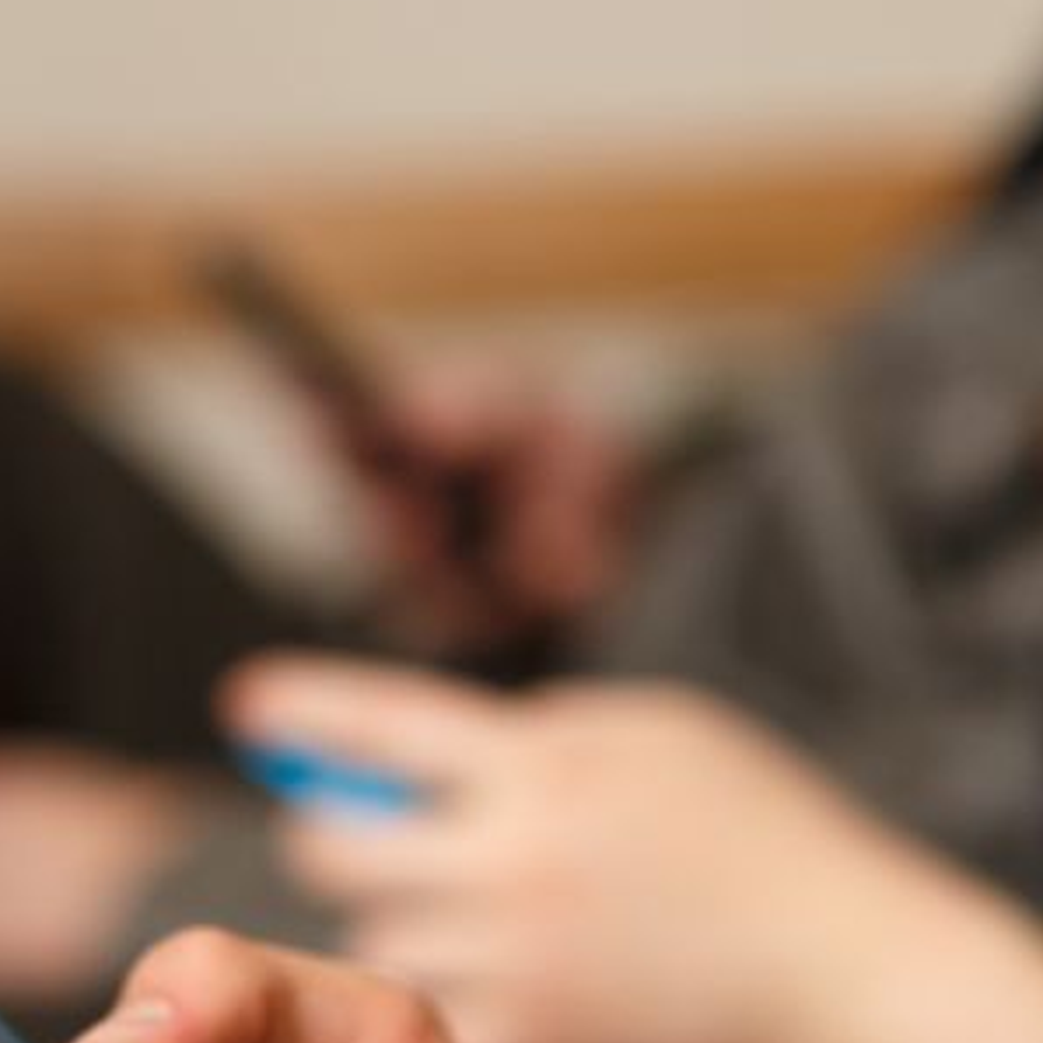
* **further back: the dark phone in background near (351,400) or the blue object in hand near (323,778):** the dark phone in background
* **depth at the point at (1030,463):** 102.0 centimetres
* **depth reading for the point at (894,670):** 104.5 centimetres
* **the point at (50,610) distance from lens:** 125.2 centimetres
* **sensor-to-point at (271,110) distance:** 153.1 centimetres
* **est. distance the dark phone in background near (351,400) to the blue object in hand near (323,778):** 31.4 centimetres
